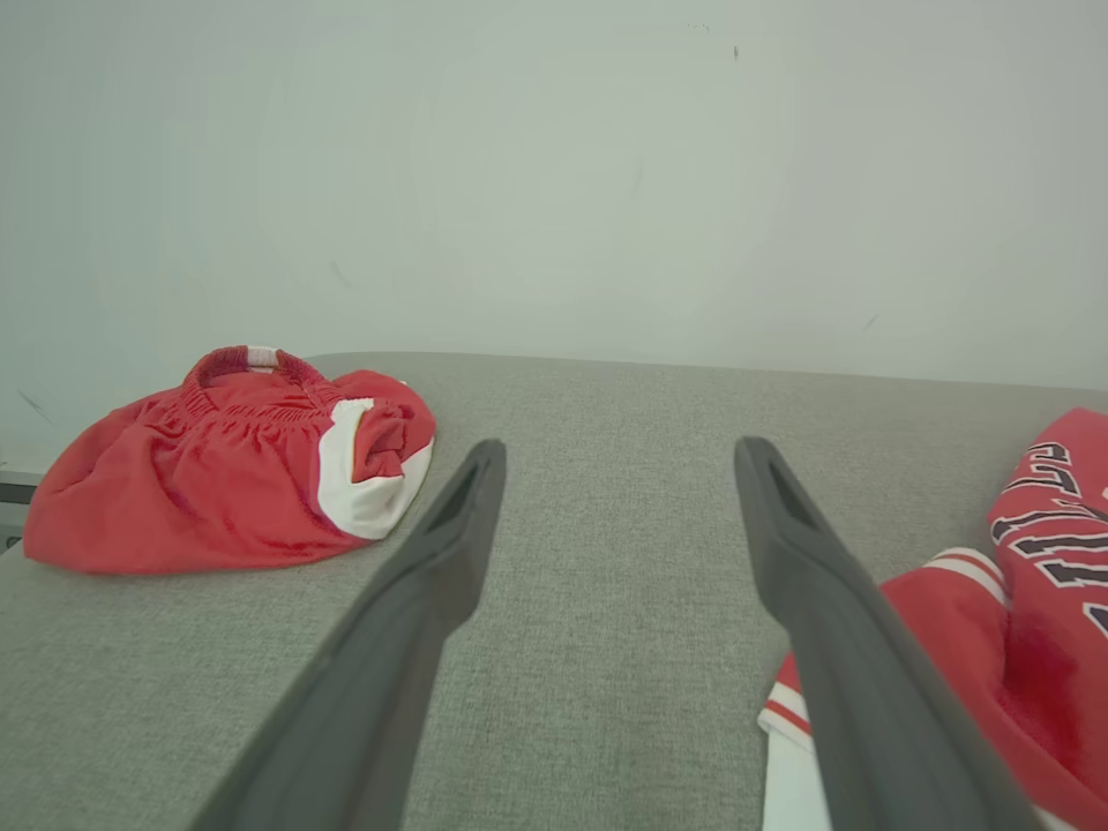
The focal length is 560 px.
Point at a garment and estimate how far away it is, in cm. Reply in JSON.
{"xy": [251, 471], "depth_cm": 26.4}
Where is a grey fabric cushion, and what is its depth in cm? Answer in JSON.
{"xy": [76, 690], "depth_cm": 20.1}
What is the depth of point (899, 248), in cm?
56.6
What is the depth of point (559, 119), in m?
0.523
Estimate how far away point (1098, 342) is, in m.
0.602
